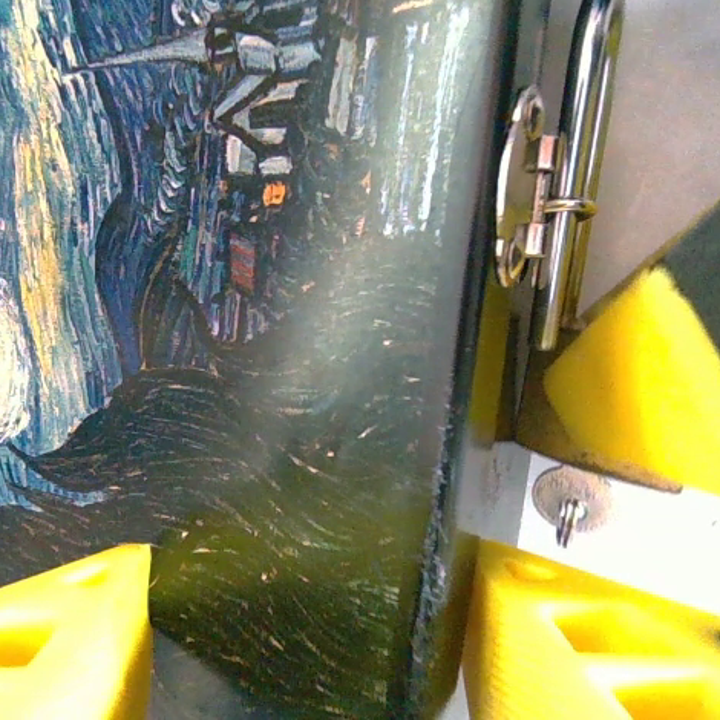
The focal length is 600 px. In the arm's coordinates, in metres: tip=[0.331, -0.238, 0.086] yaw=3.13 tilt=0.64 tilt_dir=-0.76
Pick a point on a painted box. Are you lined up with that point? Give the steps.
Painted box: at (114, 291)
Going straight down, the gripper lands at: (308, 575)
Gap right in the image: about -0.023 m
Gap up in the image: about 0.044 m
Image right, in the arm's axes = (cos(yaw), sin(yaw)) = (cos(3.13), sin(3.13)) = (-1.000, 0.012)
Image up, in the arm's axes = (-sin(yaw), cos(yaw)) = (-0.012, -1.000)
Move = gap right * image right + gap up * image up = -0.023 * (-1.000, 0.012) + 0.044 * (-0.012, -1.000) = (0.022, -0.044) m
New position = tip + move = (0.331, -0.238) + (0.022, -0.044) = (0.353, -0.282) m
Distance to move = sqrt(0.022^2 + (-0.044)^2) = 0.049 m
Lined up (within 0.02 m)? 0.049 >= 0.02, so no
